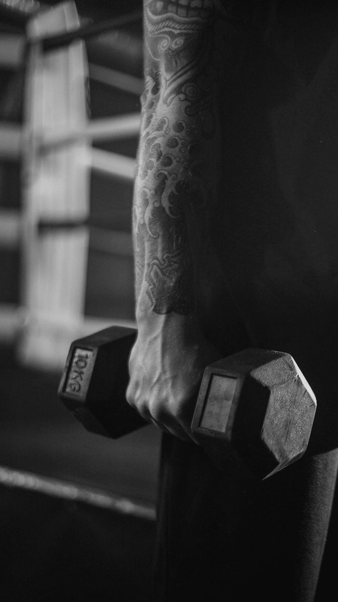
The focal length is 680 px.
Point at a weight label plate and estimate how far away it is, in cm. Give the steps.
Location: (218, 403)
Opposite edges: (211, 430), (225, 376)
Apparent size = √((225 - 211)² + (430 - 376)²) = 56 px
Physical size ≈ 5.4 cm
Distance = focal length × physical size / apparent size = 680 × 5.4 / 56 = 65.6 cm
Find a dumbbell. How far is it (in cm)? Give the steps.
Location: (225, 409)
Opposite edges: (62, 375), (311, 425)
Apparent size = √((311 - 62)² + (425 - 375)²) = 254 px
Physical size ≈ 25.5 cm
Distance = focal length × physical size / apparent size = 680 × 25.5 / 254 = 68.3 cm
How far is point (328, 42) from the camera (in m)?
0.744
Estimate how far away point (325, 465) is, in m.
0.764
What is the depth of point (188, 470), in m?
0.801
